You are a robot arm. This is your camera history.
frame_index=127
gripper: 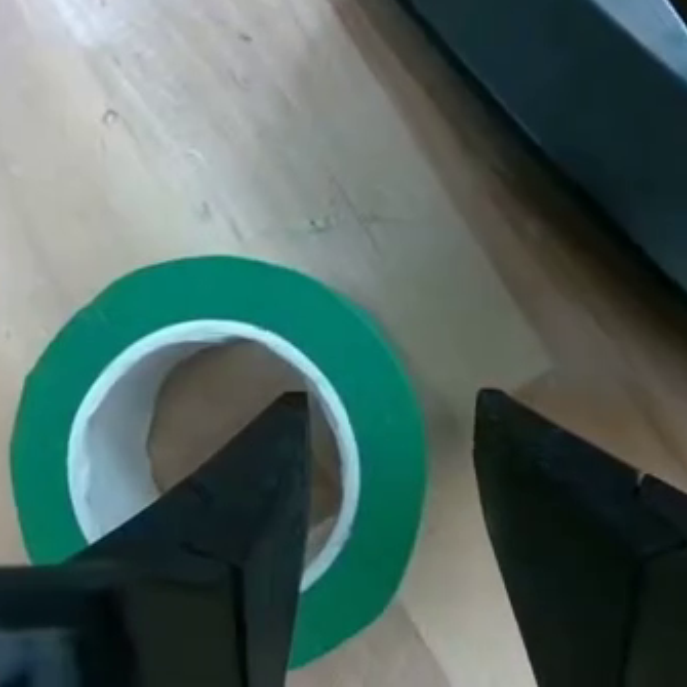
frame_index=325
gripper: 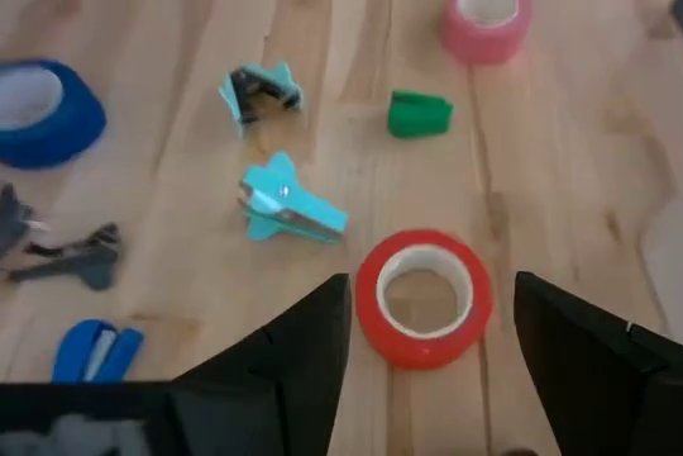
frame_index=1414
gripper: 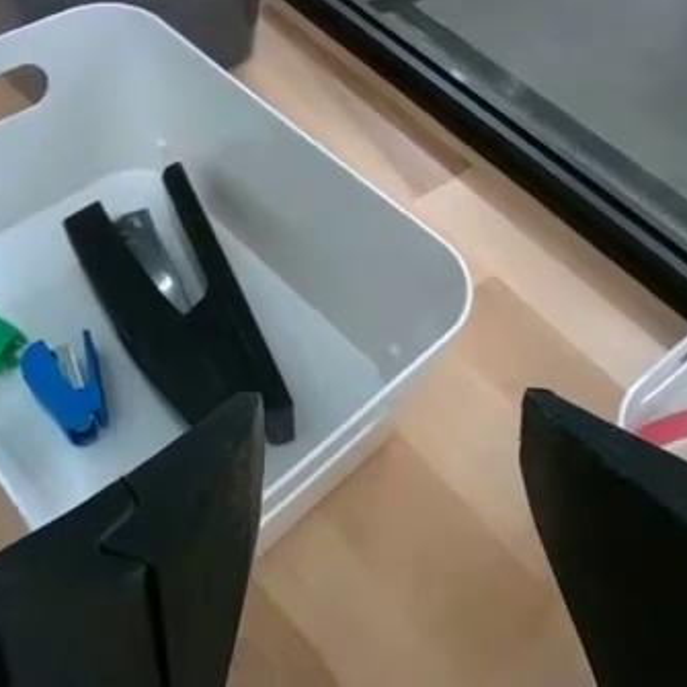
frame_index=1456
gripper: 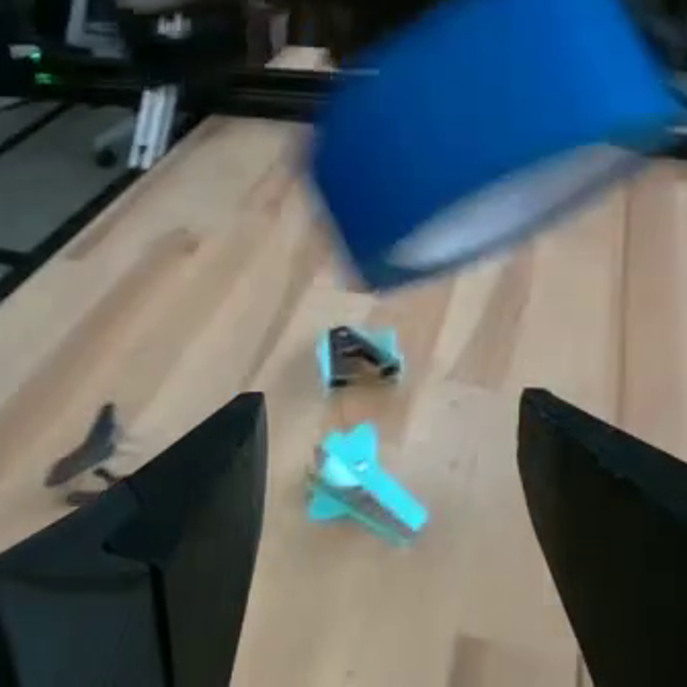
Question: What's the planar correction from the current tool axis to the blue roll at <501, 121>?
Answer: Roughly 1.3 cm right and 4.8 cm up.

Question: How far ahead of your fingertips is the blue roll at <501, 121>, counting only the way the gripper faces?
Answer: Still 0.6 cm.

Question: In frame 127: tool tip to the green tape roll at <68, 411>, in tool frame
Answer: You'd move 5.3 cm left, 0.6 cm up and 0.5 cm back.

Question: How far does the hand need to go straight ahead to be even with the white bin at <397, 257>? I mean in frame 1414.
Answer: 12.0 cm from the fingertips.

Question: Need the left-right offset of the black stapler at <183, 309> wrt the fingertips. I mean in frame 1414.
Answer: It comes to 6.9 cm left.

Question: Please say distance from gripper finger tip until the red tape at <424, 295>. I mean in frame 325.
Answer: 10.0 cm in a straight line.

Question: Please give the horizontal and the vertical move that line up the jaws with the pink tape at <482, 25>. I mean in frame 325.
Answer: Jog 4.2 cm right and 8.6 cm up.

